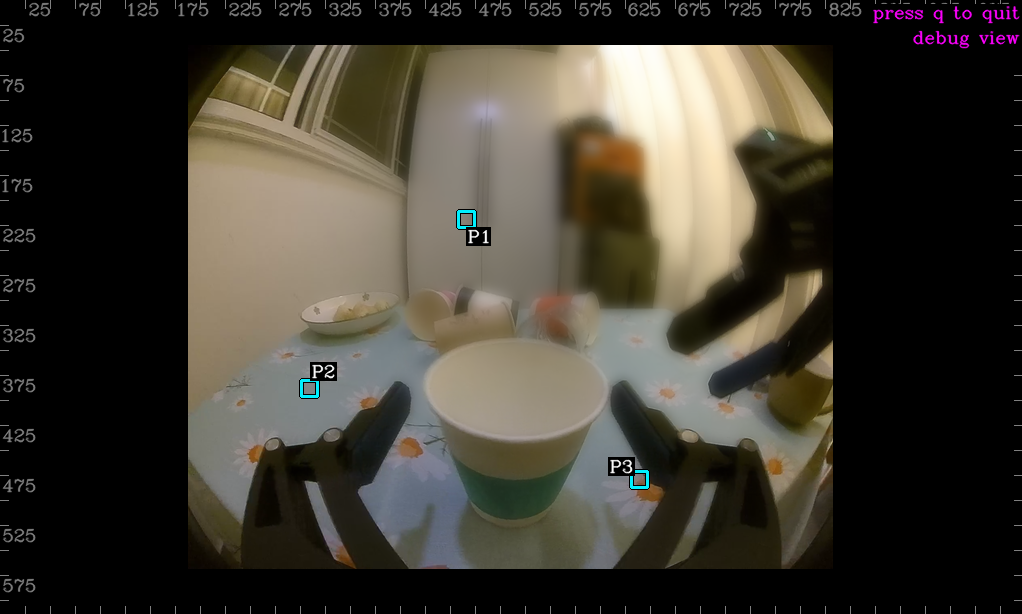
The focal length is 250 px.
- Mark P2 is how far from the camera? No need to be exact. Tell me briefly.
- I'd estimate 8 inches.
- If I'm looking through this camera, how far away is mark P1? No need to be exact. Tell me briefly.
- Roughly 58 inches.
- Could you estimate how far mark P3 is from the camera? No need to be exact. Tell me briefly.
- That's 5 inches.
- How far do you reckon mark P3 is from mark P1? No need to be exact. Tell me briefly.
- approx 62 inches
